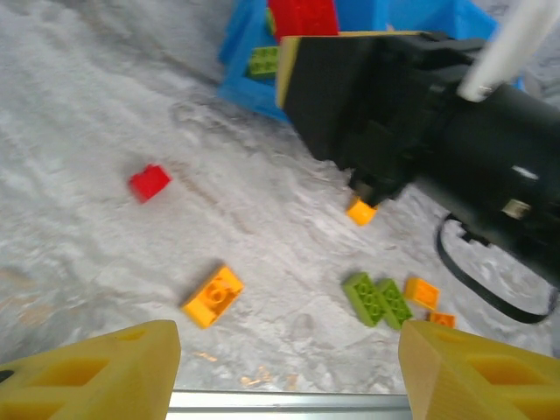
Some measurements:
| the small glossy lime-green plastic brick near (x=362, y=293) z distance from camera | 43.1 centimetres |
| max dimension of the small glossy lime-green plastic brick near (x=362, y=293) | 7.0 centimetres |
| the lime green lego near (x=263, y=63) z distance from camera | 40.4 centimetres |
